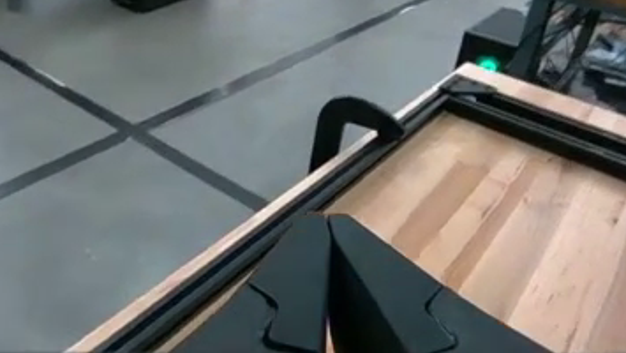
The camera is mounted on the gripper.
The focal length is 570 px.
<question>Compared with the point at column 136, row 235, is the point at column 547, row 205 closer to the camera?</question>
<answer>yes</answer>
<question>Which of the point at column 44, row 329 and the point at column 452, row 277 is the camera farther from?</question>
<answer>the point at column 44, row 329</answer>
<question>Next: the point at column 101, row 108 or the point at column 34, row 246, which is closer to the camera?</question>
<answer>the point at column 34, row 246</answer>
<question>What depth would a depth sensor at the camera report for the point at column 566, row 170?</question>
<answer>0.66m</answer>
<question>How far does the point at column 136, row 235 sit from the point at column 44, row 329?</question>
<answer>0.39m</answer>
